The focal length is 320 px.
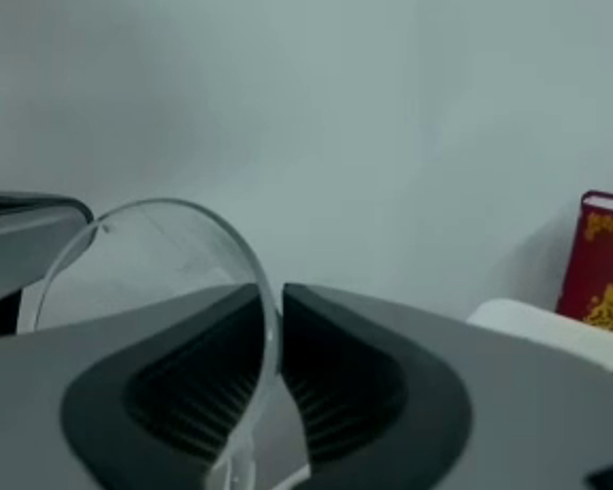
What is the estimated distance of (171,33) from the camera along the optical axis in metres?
0.245

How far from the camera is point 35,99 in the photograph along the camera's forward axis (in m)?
0.201

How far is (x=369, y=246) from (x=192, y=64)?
383 mm

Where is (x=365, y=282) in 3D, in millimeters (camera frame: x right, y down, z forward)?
(97, 63, 560)

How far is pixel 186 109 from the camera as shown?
28.8cm

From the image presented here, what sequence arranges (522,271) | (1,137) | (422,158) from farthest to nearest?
(422,158)
(522,271)
(1,137)

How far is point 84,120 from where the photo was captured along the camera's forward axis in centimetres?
23.5

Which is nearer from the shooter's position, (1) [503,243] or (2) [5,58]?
(2) [5,58]

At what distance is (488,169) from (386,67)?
221 mm

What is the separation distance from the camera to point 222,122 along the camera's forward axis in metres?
0.316

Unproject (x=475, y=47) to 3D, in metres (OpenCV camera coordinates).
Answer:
(0.263, -0.269, 0.389)

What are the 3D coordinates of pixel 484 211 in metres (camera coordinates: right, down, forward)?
(0.277, -0.037, 0.484)

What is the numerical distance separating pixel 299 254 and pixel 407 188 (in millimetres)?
234

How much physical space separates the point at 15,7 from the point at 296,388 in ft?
1.102

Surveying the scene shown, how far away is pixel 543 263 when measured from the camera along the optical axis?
1.424ft

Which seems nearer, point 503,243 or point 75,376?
point 75,376

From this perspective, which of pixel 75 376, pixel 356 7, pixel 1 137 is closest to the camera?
pixel 75 376

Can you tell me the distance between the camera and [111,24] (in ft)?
0.688

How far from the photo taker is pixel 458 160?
0.487 meters

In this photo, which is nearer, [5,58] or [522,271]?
[5,58]

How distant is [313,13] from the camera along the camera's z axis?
32.7cm

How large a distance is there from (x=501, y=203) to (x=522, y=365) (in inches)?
18.53

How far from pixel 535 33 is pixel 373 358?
1.551 feet
